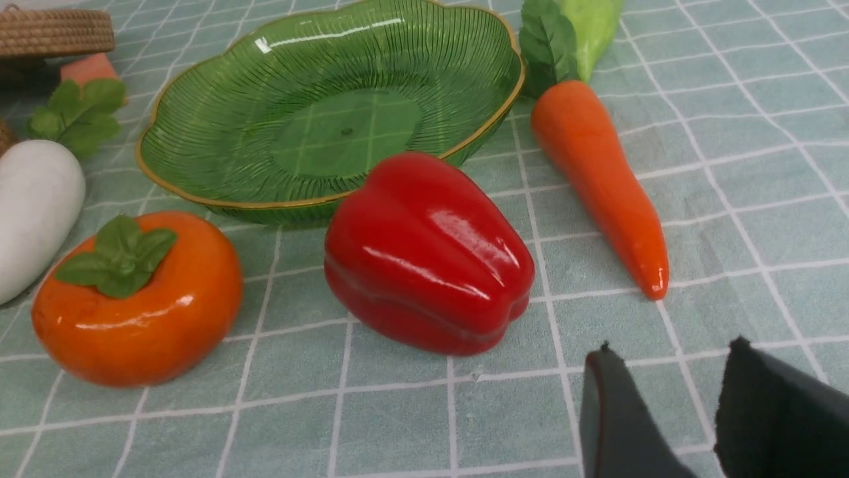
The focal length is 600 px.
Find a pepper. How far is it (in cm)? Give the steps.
Location: (428, 259)
Endpoints: (353, 192), (505, 332)
Size in the image = sqrt((505 - 353)^2 + (332 - 192)^2) = 207 px
Physical size ≈ 8.6 cm
Distance = focal length * physical size / size in the image = 600 * 8.6 / 207 = 24.9 cm
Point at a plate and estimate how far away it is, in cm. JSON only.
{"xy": [369, 80], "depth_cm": 46.4}
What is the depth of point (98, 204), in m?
0.400
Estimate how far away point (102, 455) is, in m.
0.264
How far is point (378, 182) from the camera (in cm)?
25.4
